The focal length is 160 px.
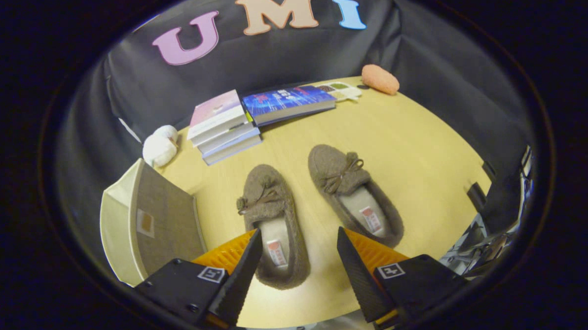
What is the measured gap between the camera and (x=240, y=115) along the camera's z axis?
35.7 cm

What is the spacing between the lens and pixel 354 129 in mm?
407

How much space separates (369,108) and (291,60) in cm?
45.9

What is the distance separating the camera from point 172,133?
465 mm

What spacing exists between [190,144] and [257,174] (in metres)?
0.378

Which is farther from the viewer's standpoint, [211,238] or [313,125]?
[313,125]

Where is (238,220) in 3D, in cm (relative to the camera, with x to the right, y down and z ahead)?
(-10.5, 11.8, 27.1)

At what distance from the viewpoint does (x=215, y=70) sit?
0.531 metres

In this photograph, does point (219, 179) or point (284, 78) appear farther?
point (284, 78)

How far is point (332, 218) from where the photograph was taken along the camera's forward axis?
255mm

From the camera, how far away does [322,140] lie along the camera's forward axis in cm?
38.6

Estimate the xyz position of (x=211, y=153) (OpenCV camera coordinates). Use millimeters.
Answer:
(-209, -34, 375)

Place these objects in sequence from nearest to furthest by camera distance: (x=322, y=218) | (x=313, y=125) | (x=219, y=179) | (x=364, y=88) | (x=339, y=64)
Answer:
1. (x=322, y=218)
2. (x=219, y=179)
3. (x=313, y=125)
4. (x=364, y=88)
5. (x=339, y=64)

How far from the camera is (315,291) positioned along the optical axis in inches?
6.64

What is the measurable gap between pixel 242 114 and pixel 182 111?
0.522 meters

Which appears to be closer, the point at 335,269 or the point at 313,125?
the point at 335,269

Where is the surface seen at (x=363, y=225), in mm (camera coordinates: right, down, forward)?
(93, 93, 190)

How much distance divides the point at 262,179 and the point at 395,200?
0.806 ft

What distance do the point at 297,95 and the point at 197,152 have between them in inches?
14.66

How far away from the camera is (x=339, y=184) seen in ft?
0.731

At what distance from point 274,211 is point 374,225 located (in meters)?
0.143

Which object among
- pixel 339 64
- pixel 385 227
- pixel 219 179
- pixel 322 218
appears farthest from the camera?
pixel 339 64

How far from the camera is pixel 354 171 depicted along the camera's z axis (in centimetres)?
22.3
